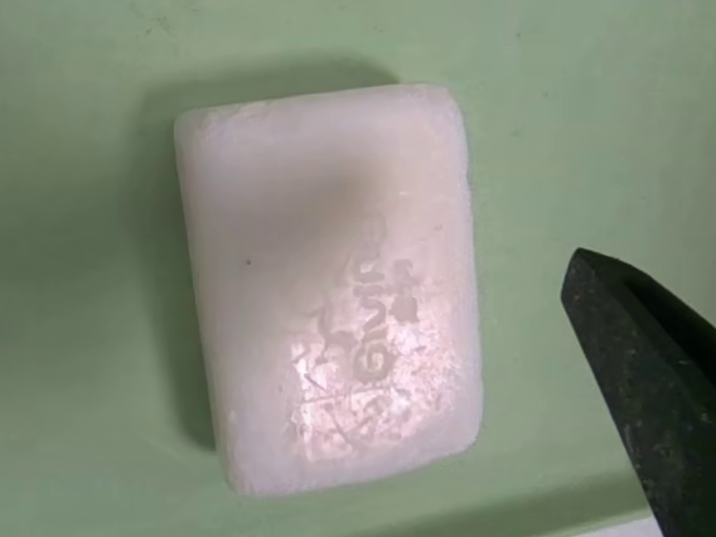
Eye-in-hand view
Input: I'd like the distance from the camera to the spot at pixel (406, 333). Round it.
Output: approximately 7 inches
Input: Ranking the spot at pixel (509, 433) and the spot at pixel (83, 490) by distance from the camera, which comes out farther?
Output: the spot at pixel (509, 433)
Input: Can you tell how far the spot at pixel (375, 248) is from the camera? Round it.
Output: approximately 7 inches
Input: Please compute the straight-line distance between the spot at pixel (32, 359) and the spot at pixel (509, 433). Round it.
Output: approximately 5 inches
Input: Give me the range from the camera to the spot at pixel (32, 359). Round it.
Output: approximately 7 inches
Input: Checking: how far is the spot at pixel (373, 358) from my camera right now? Round it.
Output: approximately 7 inches
Input: How far into the scene is the spot at pixel (309, 467), counting from the camera? Round it.
Output: approximately 7 inches
